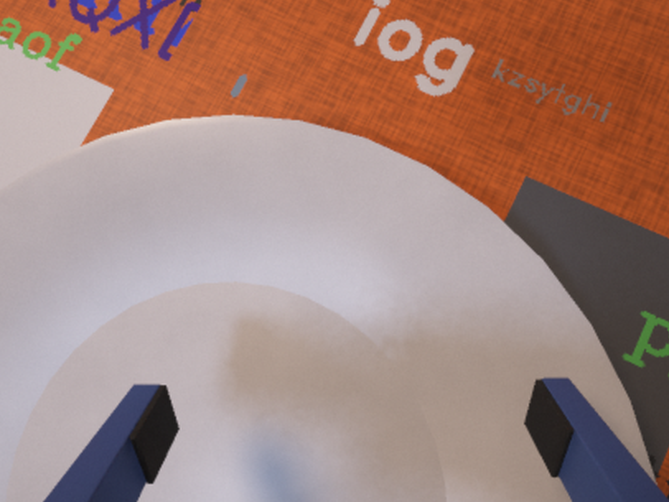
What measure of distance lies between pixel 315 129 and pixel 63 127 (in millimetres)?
107

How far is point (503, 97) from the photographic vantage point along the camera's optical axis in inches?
5.54

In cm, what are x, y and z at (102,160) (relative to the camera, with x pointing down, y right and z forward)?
(-3.0, -7.8, 13.4)

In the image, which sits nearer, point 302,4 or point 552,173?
point 552,173

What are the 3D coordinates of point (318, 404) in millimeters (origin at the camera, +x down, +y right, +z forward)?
(51, -5, 125)

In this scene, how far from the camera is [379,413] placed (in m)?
0.122

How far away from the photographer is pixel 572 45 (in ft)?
0.463

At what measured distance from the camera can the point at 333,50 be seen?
15.2 cm

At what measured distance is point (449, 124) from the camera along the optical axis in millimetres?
141

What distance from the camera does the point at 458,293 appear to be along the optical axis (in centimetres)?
11.7

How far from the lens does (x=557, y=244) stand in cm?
12.9

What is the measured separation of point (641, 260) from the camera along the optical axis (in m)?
0.125

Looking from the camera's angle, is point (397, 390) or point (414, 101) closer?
point (397, 390)

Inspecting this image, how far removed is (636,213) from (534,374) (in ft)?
0.228

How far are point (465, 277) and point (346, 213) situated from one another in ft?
0.141

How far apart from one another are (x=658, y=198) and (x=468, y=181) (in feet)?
0.211

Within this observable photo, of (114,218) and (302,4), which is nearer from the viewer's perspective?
(114,218)
